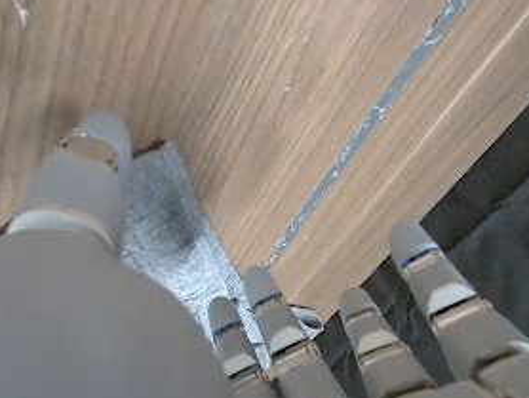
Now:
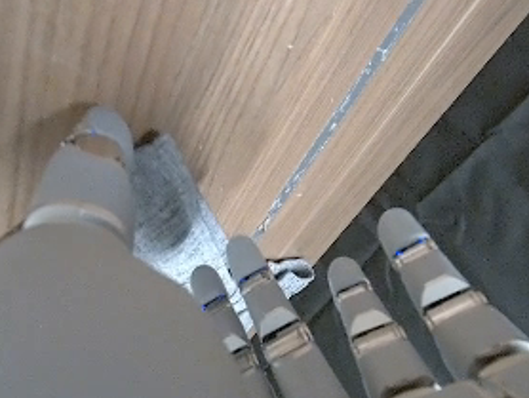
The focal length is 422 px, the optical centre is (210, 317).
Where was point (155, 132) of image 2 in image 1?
[162, 141]
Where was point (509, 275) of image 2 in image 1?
hidden
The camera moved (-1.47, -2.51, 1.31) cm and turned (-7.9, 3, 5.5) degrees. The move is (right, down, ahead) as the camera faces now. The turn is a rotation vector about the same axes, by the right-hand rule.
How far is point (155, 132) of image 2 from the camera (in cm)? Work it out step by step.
Same point in image 1: (162, 141)
Lens distortion: small, but non-square pixels can throw off triangulation
Depth by eye ≈ 13.1 cm
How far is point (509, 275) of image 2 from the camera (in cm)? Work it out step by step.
Same point in image 1: hidden, so can't triangulate
Depth by eye ≈ 43.9 cm
